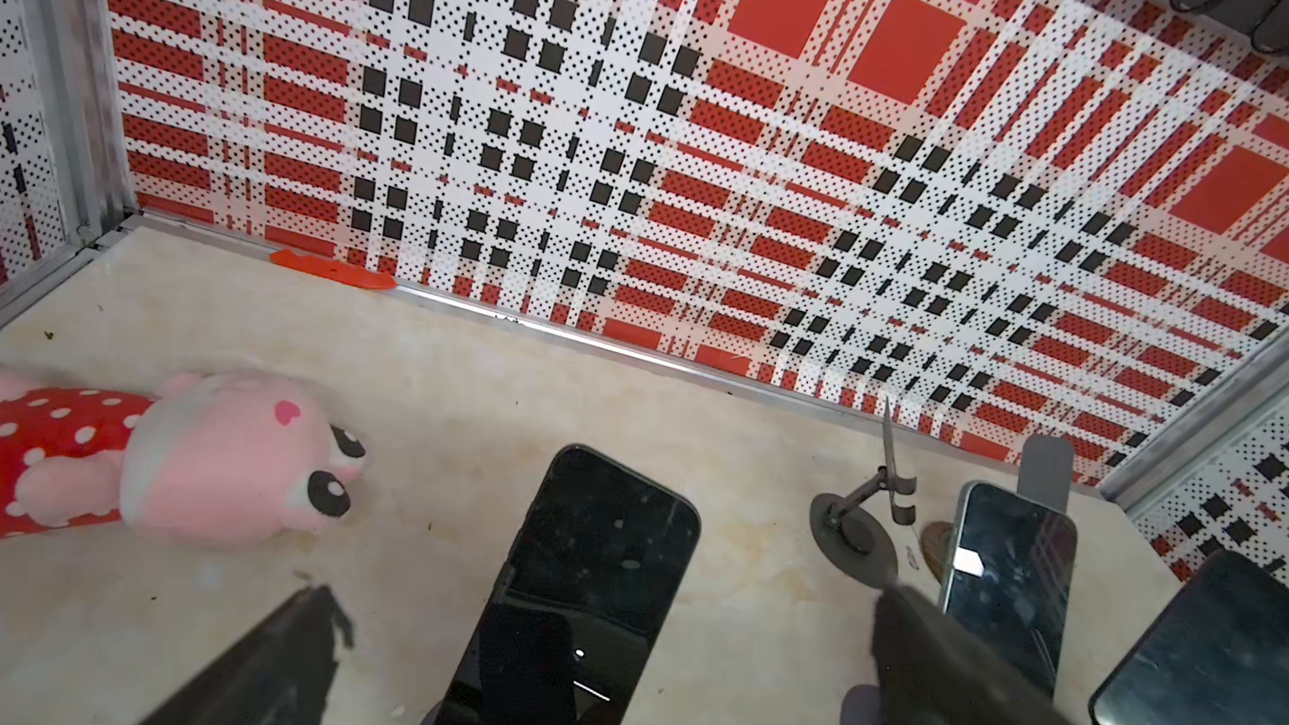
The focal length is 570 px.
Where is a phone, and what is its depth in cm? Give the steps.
Pixel: (584, 591)
Edge pixels: (482, 613), (637, 681)
Apparent size = √((637 − 482)² + (681 − 613)²) = 169 px
True size ≈ 7.1 cm
Distance from the camera = focal length × true size / apparent size = 570 × 7.1 / 169 = 23.9 cm
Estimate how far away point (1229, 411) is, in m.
0.65
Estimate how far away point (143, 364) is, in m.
0.41
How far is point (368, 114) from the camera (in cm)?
51.1
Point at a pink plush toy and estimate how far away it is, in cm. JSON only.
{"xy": [220, 462], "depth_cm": 28.7}
